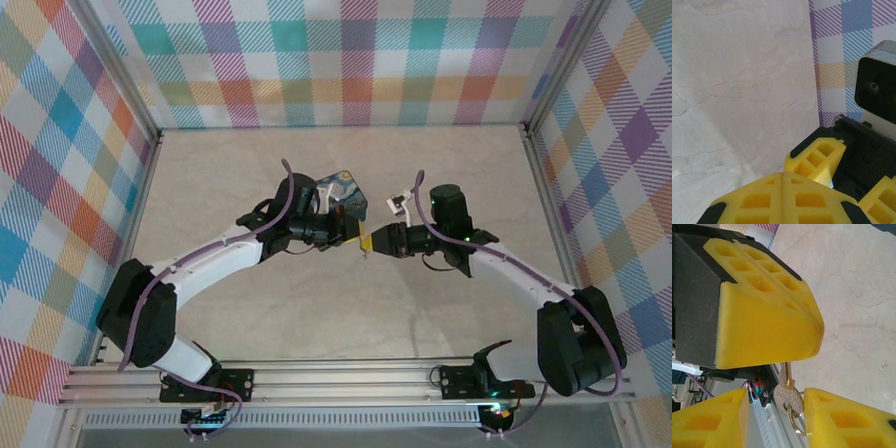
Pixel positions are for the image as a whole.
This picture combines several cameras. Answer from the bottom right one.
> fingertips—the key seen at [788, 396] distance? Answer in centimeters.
roughly 0.6 centimeters
